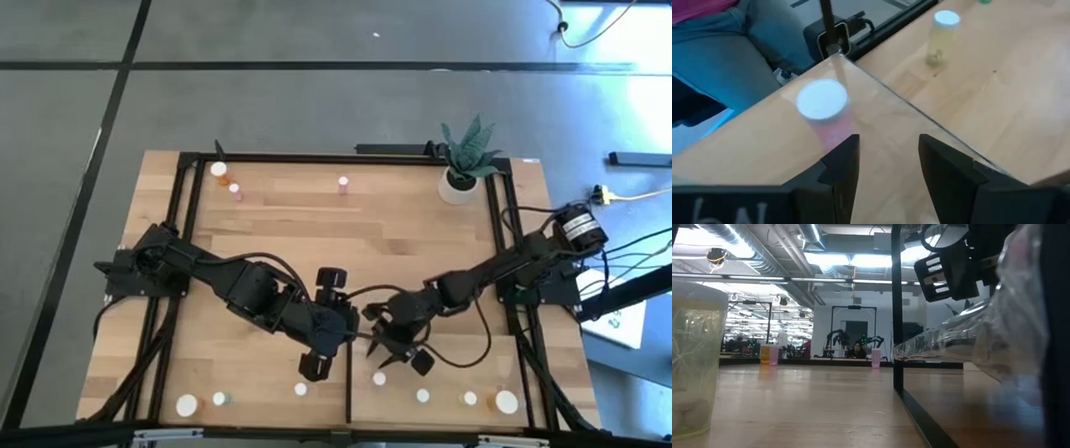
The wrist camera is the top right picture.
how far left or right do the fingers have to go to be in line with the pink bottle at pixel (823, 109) 3.4 cm to the left
